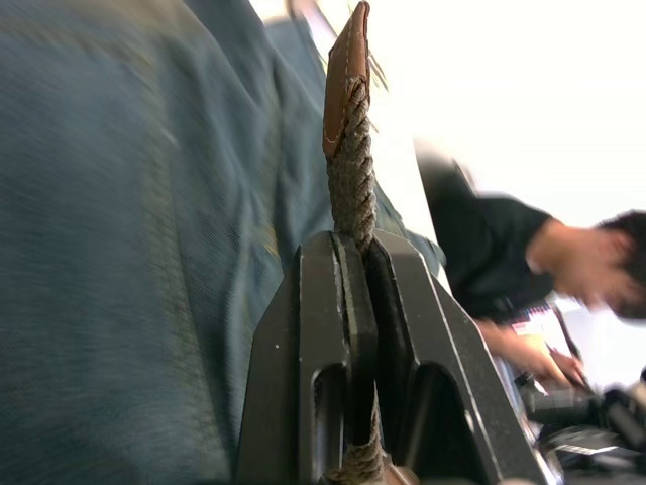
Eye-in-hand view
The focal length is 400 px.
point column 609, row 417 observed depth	21.3 cm
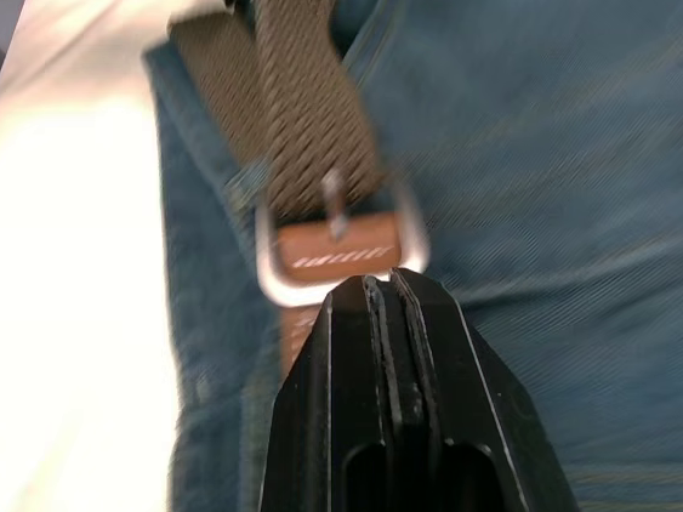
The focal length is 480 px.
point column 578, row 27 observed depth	18.0 cm
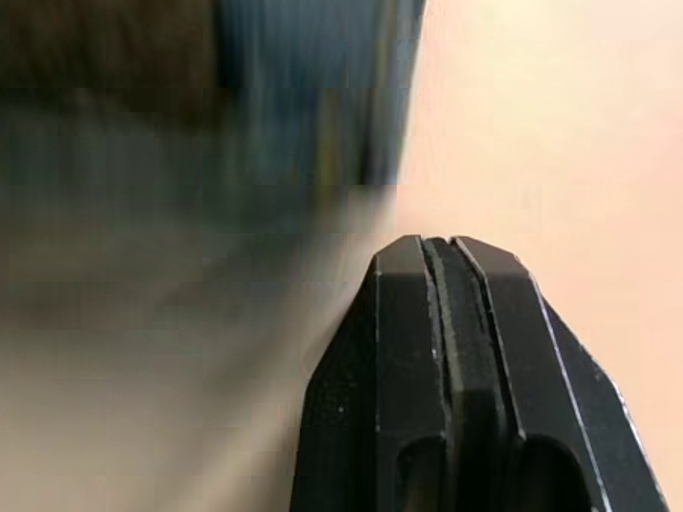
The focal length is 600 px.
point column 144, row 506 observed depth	8.3 cm
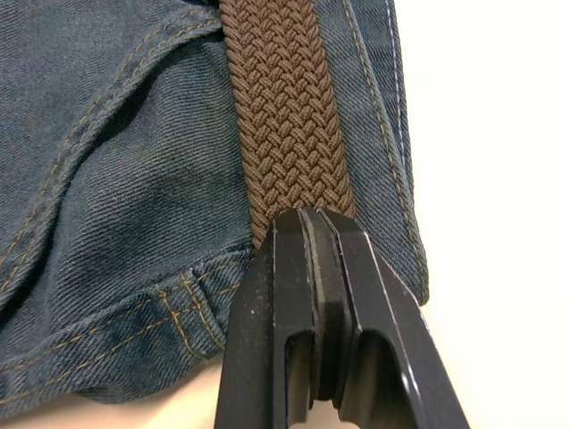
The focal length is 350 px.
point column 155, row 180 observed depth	9.6 cm
